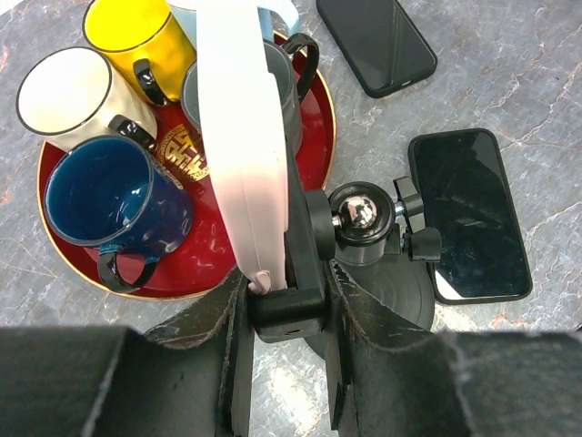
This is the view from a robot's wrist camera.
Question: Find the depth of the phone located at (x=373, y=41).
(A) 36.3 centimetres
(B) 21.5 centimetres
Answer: A

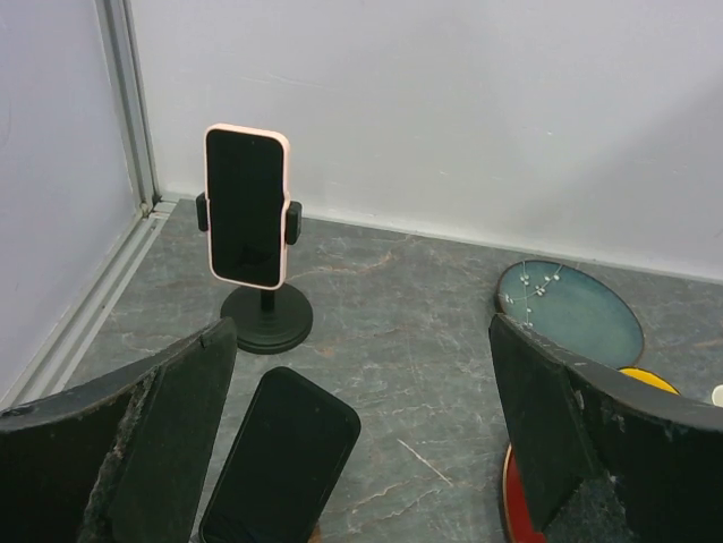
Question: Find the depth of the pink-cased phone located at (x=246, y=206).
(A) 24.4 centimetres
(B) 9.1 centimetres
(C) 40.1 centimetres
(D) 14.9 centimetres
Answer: C

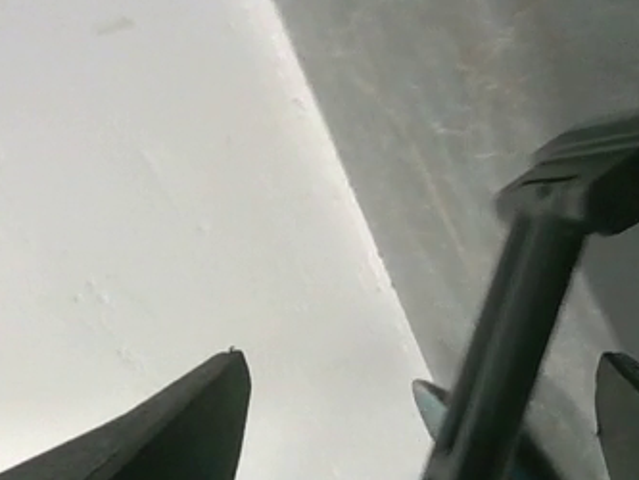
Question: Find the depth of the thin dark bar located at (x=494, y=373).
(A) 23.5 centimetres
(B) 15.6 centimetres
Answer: B

